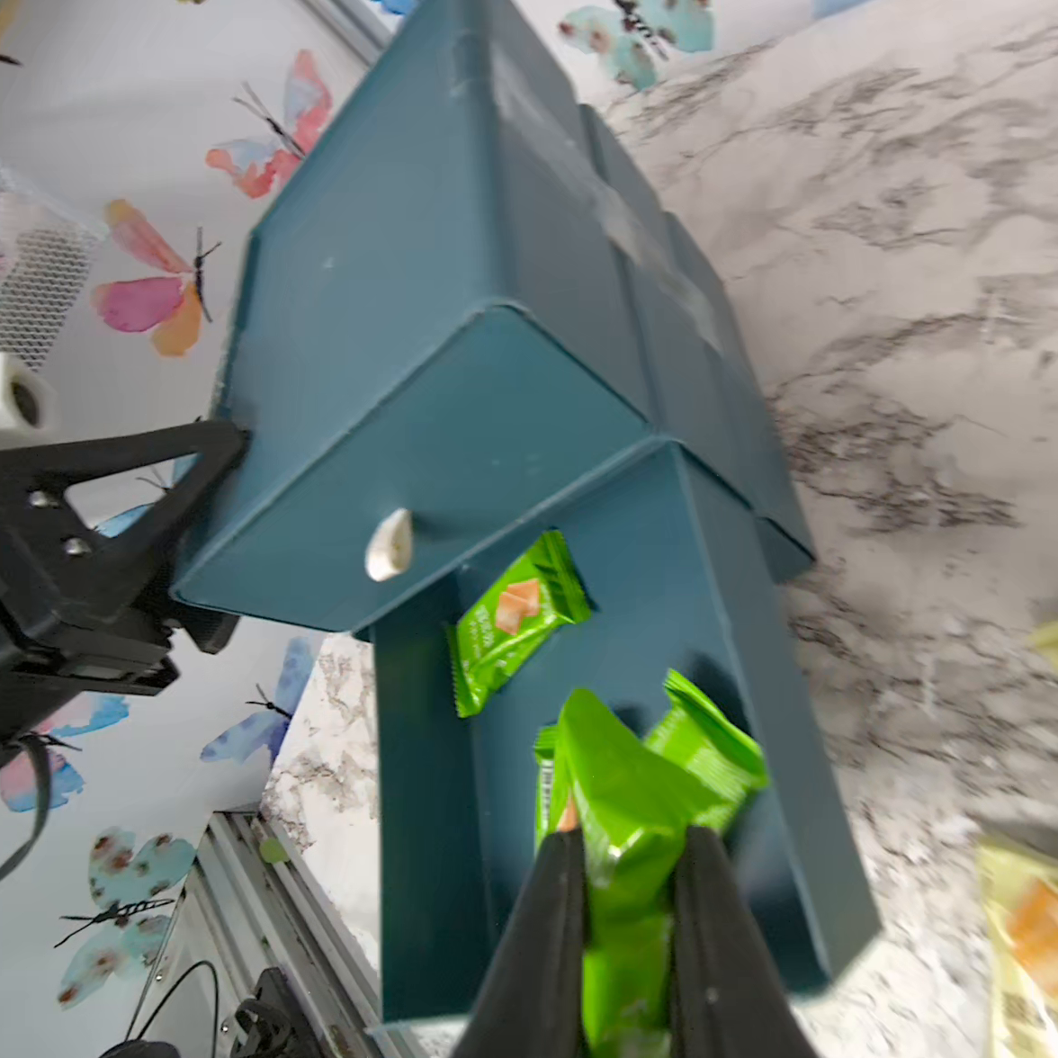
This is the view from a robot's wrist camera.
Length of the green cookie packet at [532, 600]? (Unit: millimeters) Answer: About 85 millimeters.
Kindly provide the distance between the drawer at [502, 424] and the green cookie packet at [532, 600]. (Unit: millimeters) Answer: About 128 millimeters.
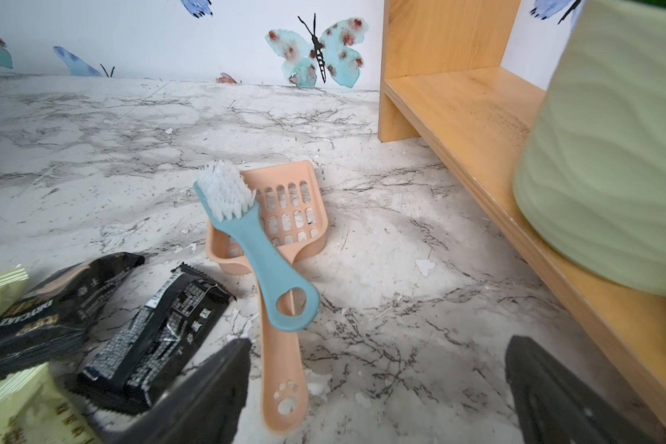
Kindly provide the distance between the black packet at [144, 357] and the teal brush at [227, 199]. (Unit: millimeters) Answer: About 100 millimeters.
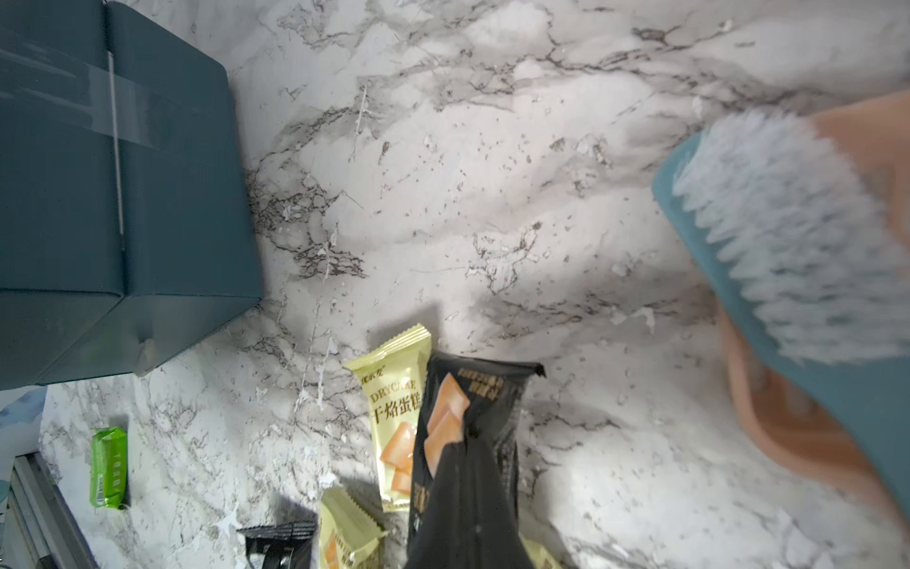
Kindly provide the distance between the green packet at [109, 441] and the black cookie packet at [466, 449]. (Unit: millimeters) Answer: About 441 millimeters.
